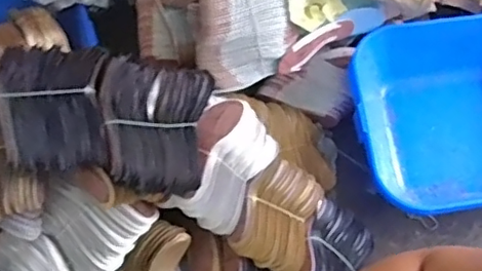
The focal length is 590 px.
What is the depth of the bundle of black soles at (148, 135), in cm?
111.5
